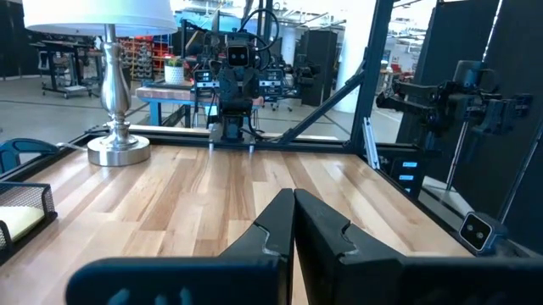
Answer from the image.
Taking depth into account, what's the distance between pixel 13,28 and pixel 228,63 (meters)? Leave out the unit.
6.208
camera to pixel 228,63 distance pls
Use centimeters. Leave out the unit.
63.5
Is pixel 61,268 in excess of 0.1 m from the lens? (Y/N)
Y
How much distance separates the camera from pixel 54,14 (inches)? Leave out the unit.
16.8
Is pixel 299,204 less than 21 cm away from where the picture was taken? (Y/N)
Y
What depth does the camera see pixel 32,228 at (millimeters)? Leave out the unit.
364
